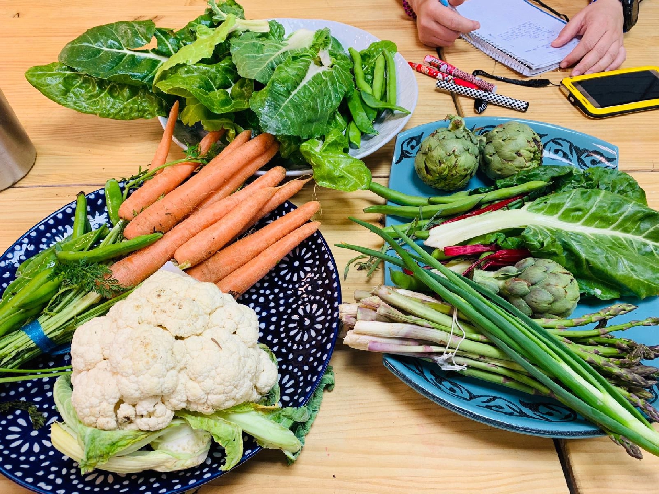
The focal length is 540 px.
Check whether the orange carrot at (195, 190) measures more than 0.04 meters from side to side. Return a boolean.
false
Estimate the actual length of the artichoke at (534, 288). Roughly is fine. Reply in plain English.
Roughly 0.10 meters.
Between the cauliflower floret and the orange carrot at (195, 190), which is at greater depth? Reply in plain English.
The orange carrot is further.
Do you think the leafy green at (95, 93) or the artichoke at (534, 288) is closer to the camera? Reply in plain English.
It's the artichoke.
wondering how long the cauliflower floret is
Roughly is fine. Reply in plain English.
Looks like 0.15 meters.
